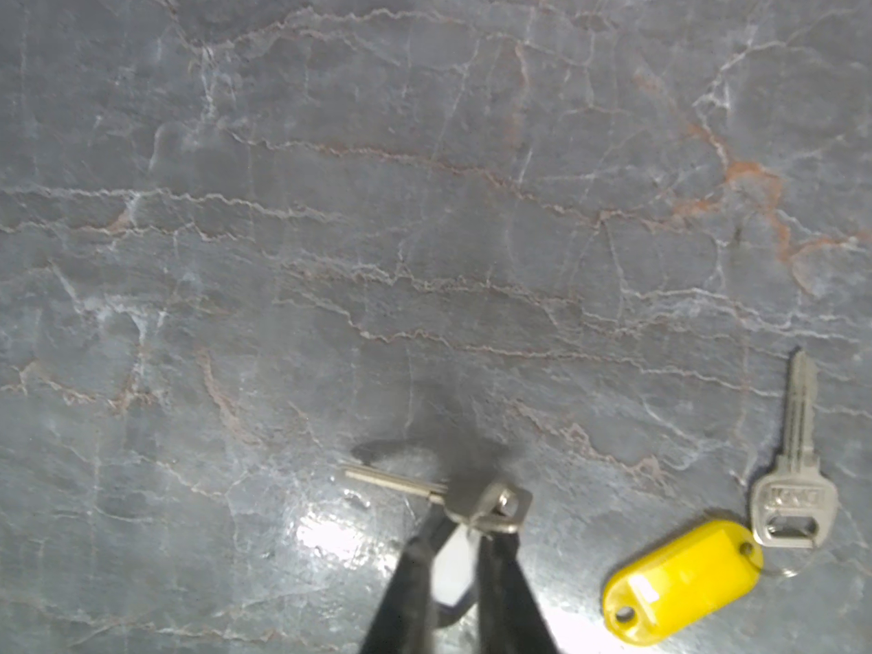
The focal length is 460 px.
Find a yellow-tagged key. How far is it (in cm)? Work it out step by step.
Pixel: (699, 572)
Edges: (606, 623), (755, 541)
Apparent size = sqrt((755 - 606)^2 + (623 - 541)^2) = 170 px
True size ≈ 4.9 cm
Distance = focal length * true size / apparent size = 460 * 4.9 / 170 = 13.3 cm
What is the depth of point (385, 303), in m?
0.133
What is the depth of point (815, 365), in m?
0.131
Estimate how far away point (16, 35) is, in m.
0.131
